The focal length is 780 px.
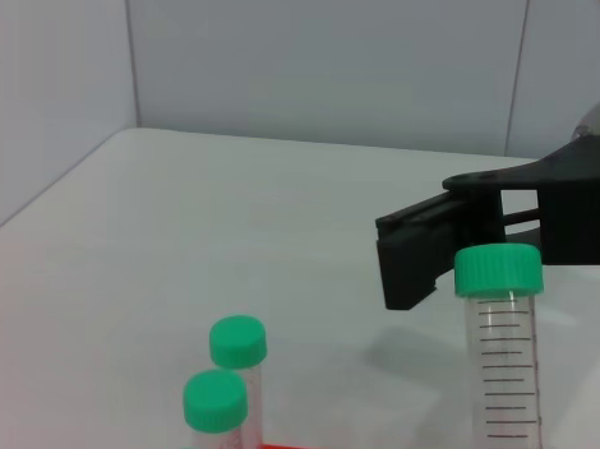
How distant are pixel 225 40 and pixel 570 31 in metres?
0.316

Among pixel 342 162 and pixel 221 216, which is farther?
pixel 342 162

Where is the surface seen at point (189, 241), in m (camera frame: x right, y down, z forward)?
(-0.082, 0.013, 0.583)

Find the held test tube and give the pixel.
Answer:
(506, 410)

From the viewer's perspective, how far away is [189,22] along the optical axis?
0.747 metres

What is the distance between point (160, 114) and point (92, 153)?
3.85 inches

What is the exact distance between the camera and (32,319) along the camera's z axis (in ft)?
1.595

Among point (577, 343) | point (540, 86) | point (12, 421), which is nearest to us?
point (12, 421)

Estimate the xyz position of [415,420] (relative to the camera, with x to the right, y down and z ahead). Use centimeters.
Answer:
(6.2, 10.5, 41.1)

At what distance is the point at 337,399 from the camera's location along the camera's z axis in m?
0.425

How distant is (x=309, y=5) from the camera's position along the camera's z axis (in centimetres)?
72.3

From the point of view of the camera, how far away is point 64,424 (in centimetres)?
40.2

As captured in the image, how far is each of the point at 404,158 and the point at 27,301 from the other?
384 mm

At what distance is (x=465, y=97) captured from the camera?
74.1 cm

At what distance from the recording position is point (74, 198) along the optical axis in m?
0.643

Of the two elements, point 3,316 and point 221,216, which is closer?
point 3,316

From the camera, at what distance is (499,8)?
0.699 m

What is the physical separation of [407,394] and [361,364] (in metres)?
0.036
